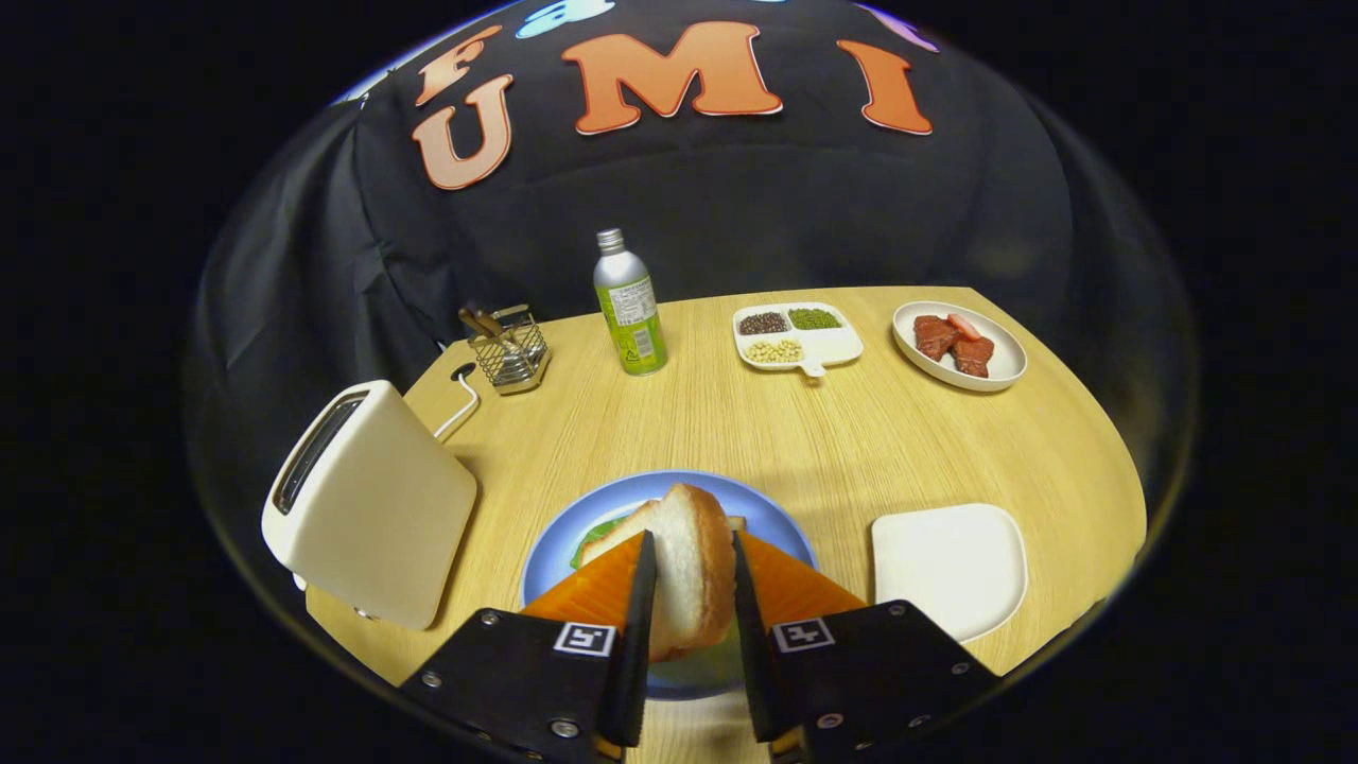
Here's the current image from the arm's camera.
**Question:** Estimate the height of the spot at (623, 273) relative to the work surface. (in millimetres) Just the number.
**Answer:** 151

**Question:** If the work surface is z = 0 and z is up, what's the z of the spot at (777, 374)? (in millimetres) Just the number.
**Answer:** 0

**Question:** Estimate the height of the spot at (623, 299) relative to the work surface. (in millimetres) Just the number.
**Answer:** 119

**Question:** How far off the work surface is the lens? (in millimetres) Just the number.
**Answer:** 259

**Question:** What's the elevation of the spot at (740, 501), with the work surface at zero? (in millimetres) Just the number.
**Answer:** 20

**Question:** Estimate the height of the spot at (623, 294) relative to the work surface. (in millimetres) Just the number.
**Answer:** 126

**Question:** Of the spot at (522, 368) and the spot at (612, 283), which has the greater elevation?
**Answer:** spot at (612, 283)

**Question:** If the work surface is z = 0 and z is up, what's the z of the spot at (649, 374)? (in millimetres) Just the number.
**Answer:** 0

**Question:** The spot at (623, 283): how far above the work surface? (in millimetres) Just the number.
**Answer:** 139

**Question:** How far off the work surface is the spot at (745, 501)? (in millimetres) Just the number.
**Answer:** 21

